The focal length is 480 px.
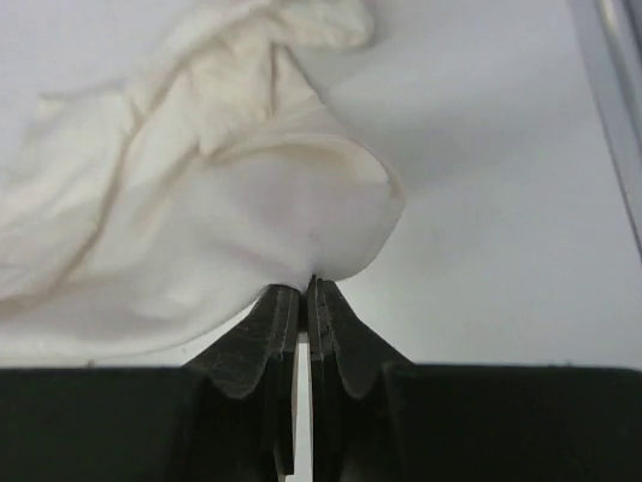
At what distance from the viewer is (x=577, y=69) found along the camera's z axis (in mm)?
389

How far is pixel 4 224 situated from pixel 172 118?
181 mm

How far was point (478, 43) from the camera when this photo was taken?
386 millimetres

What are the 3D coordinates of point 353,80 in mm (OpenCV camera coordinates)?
(27, -135, 393)

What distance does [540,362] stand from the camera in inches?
17.04

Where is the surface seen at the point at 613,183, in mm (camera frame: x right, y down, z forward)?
(247, -49, 404)

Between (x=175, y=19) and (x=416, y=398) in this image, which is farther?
(x=175, y=19)

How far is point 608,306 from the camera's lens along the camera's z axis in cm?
42.3

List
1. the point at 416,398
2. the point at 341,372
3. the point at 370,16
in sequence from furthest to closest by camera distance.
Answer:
1. the point at 370,16
2. the point at 341,372
3. the point at 416,398

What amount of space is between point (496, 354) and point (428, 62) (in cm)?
26.2

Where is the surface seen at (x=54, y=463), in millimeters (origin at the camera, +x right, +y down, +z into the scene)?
(-16, 14, 29)

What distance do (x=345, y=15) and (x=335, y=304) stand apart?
1.058 ft

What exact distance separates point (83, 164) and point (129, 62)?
9.7 centimetres

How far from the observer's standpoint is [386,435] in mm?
36

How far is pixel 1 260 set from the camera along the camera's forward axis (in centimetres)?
41.0

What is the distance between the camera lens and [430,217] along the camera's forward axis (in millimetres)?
412

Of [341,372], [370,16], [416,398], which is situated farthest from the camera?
[370,16]

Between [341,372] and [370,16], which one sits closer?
[341,372]

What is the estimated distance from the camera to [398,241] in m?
0.415

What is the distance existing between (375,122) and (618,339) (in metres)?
0.288

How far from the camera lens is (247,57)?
0.382m

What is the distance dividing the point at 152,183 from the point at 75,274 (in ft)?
0.360

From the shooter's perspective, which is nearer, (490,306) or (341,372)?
(341,372)
